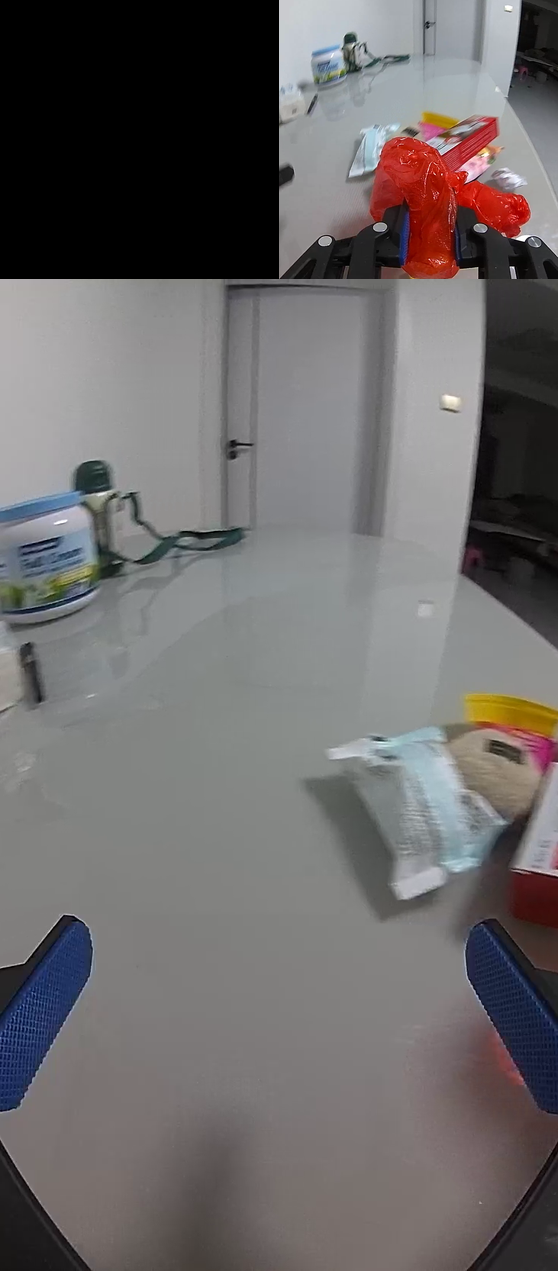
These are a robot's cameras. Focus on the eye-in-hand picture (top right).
Question: Depth reading at the yellow packet at <439, 118>? (Unit: millimeters)
Answer: 307 mm

Question: If I'm looking through this camera, how far away is the red box at <472, 138>? (Unit: millimeters)
Answer: 251 mm

Question: How far apart are the pale blue wrapper at <370, 149> and the yellow packet at <439, 118> in real space, point to point? (Unit: millimeters)
Answer: 127 mm

Question: Camera-to-pale blue wrapper at <370, 149> range? (Unit: millimeters)
Answer: 262 mm

Question: What depth does the camera see the crumpled red plastic bag at <425, 187> at? (Unit: millimeters)
Answer: 92 mm

Question: please estimate depth for the point at <375, 42>
(Unit: millimeters)
Answer: 1506 mm

